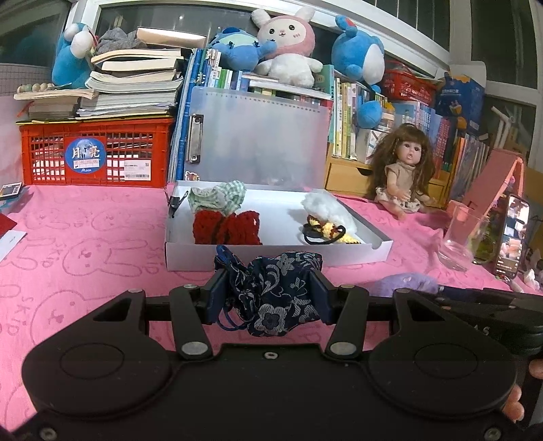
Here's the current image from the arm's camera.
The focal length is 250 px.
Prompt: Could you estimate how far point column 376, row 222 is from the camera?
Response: That's 49.6 cm.

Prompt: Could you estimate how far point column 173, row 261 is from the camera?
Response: That's 25.0 cm.

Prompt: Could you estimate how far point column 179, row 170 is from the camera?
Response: That's 51.6 cm.

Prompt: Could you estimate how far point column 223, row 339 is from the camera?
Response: That's 18.4 cm.

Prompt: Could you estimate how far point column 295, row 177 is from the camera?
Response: That's 57.5 cm.

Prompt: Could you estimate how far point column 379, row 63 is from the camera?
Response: That's 60.6 cm.

